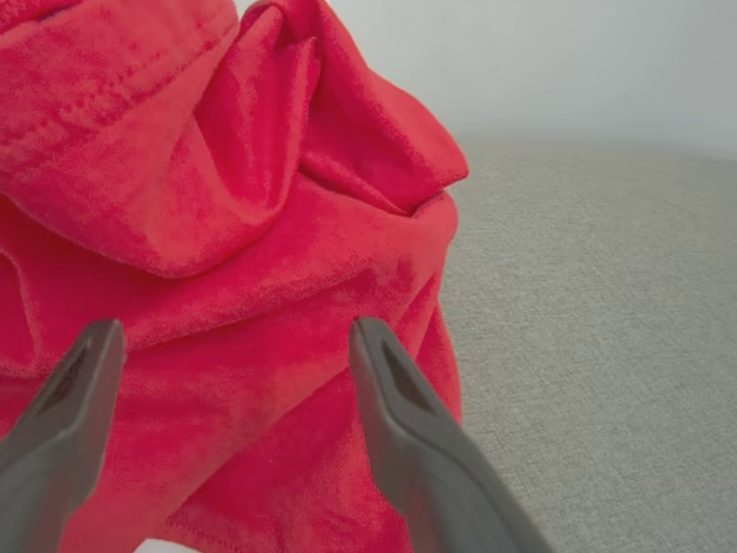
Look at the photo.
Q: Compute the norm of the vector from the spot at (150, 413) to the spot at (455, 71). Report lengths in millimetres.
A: Around 479 millimetres
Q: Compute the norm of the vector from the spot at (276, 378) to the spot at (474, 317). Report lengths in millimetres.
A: Around 134 millimetres
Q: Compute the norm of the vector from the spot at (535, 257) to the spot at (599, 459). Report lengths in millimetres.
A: Around 111 millimetres
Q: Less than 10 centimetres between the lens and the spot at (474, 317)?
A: No
